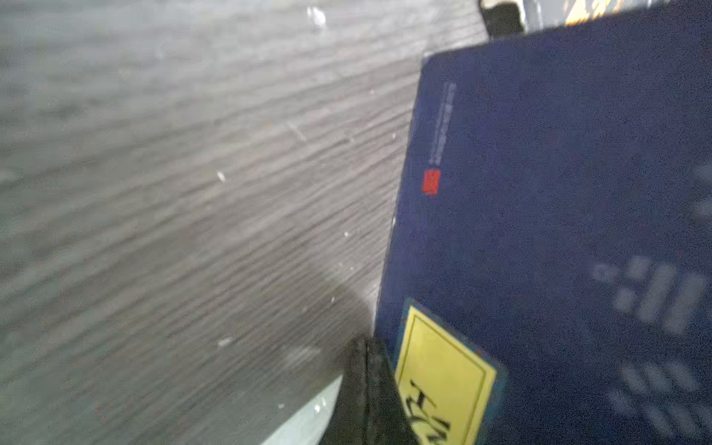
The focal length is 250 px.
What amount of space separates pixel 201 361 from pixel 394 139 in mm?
77

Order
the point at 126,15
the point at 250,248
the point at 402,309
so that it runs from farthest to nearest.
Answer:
the point at 402,309 > the point at 250,248 > the point at 126,15

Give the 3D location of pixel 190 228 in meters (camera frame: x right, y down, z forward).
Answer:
(-0.037, 0.003, 0.052)

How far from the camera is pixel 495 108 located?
0.06 m

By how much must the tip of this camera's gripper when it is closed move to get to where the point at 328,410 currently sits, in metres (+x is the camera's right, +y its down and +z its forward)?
(-0.013, 0.020, 0.002)

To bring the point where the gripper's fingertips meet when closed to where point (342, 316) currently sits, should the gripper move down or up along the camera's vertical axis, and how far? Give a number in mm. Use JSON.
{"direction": "up", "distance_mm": 17}

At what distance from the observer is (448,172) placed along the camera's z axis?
70 millimetres

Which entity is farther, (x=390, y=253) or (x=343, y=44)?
(x=390, y=253)

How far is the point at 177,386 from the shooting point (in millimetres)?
59

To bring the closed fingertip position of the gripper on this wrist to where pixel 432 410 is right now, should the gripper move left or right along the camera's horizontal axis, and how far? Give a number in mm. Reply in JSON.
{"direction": "right", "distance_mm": 21}

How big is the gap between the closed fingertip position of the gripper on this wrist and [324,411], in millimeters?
24

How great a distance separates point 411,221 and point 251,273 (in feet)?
0.16

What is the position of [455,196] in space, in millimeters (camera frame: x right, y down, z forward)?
(25, -4, 68)

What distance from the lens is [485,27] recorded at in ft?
0.30

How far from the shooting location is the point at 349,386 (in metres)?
0.07

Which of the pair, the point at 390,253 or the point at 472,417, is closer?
the point at 472,417

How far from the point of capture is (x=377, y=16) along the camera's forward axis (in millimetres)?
65

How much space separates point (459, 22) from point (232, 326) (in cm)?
11.0

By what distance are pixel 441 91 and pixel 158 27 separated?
64 mm

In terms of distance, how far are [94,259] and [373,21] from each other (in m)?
0.08

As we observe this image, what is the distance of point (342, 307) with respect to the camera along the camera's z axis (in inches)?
3.36

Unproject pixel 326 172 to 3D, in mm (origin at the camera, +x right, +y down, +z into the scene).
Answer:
(-11, -10, 68)

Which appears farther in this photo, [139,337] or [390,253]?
[390,253]

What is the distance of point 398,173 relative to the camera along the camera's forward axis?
0.09m

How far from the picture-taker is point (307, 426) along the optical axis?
0.296 feet

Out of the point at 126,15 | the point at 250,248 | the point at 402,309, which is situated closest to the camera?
the point at 126,15
